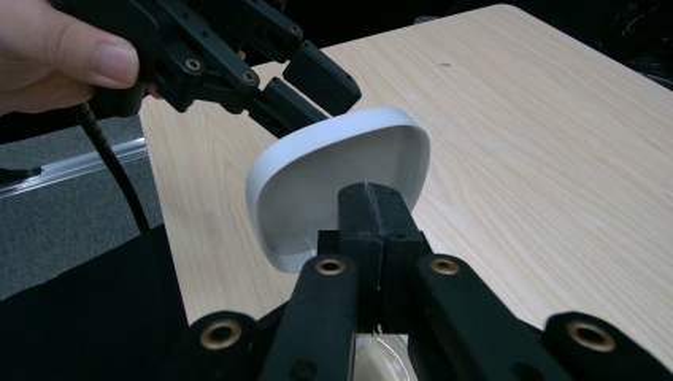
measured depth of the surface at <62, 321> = 292 mm
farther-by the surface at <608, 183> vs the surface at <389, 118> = 240 mm
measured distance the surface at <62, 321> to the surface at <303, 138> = 328 mm
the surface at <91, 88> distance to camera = 186 mm
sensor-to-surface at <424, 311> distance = 67 mm
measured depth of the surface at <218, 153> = 354 mm
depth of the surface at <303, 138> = 88 mm
